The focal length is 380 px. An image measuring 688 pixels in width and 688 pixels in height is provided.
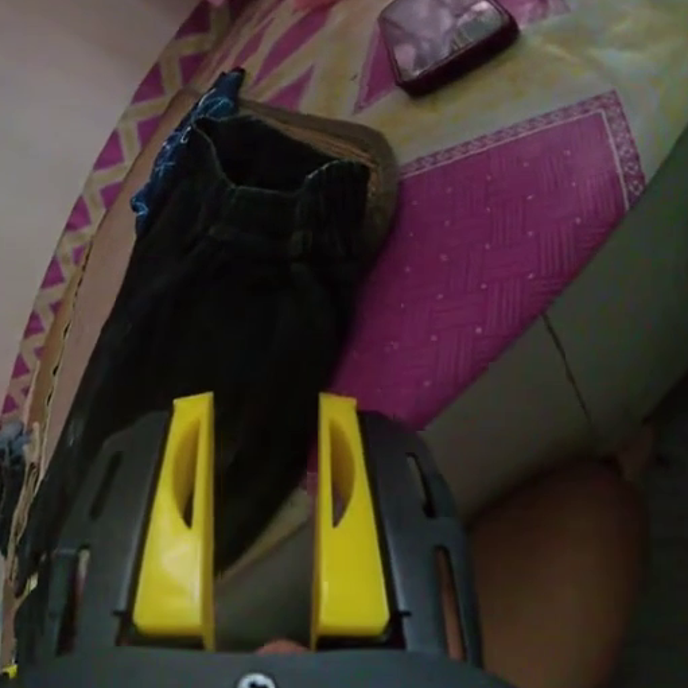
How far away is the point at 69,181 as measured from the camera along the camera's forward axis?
202.8 centimetres

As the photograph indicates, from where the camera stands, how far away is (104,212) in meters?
2.230

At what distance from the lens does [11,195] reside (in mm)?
1875

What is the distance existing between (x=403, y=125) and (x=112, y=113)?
2.542m

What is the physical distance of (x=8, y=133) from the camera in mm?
1652

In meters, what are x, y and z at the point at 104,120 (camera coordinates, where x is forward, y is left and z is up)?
(1.926, 1.441, 1.513)

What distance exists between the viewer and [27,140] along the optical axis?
1744 millimetres

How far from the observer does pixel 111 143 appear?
2.015 m

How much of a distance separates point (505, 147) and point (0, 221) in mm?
3104

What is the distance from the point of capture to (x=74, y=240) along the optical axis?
7.359 ft

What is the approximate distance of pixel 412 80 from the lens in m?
0.310

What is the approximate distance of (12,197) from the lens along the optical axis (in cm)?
188.6

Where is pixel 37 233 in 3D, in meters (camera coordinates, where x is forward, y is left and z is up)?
(2.105, 2.133, 0.886)

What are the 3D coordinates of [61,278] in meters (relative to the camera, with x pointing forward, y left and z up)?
(2.349, 2.093, 0.575)

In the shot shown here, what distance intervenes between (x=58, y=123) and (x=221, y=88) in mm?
2045
